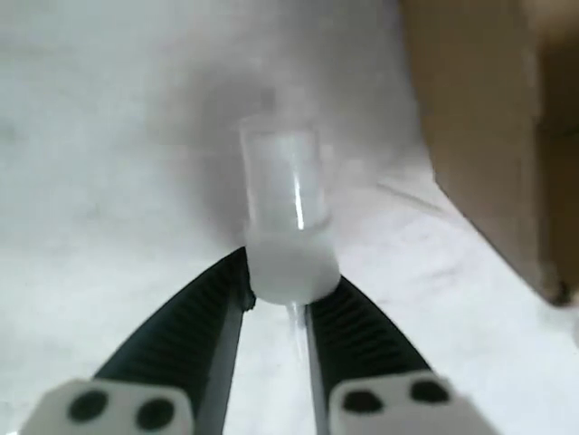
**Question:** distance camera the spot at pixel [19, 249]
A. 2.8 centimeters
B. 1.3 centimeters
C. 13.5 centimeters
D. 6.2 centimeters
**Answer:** C. 13.5 centimeters

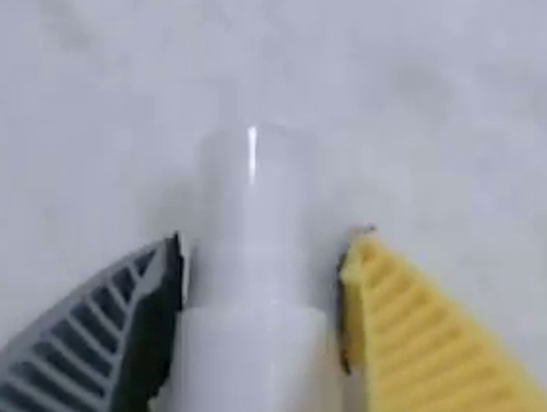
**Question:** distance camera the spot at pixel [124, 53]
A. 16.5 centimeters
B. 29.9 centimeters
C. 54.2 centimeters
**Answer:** A. 16.5 centimeters

